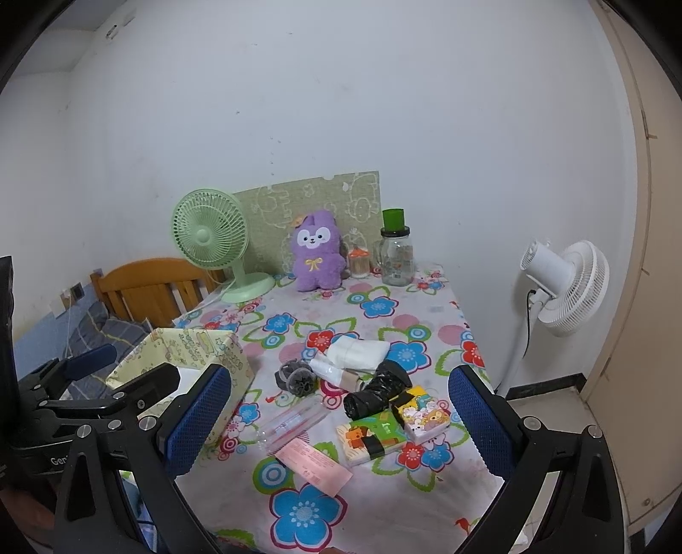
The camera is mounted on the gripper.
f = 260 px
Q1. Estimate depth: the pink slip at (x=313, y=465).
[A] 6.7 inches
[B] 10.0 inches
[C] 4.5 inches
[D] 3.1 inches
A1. B

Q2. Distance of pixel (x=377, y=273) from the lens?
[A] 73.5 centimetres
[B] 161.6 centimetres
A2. A

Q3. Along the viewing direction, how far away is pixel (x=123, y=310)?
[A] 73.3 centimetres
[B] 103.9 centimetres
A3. B

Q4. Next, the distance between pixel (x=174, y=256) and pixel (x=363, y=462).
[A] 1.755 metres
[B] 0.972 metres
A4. B

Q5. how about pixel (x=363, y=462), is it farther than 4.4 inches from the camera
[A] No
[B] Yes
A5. B

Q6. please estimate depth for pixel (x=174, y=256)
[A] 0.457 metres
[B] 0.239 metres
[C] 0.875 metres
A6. C

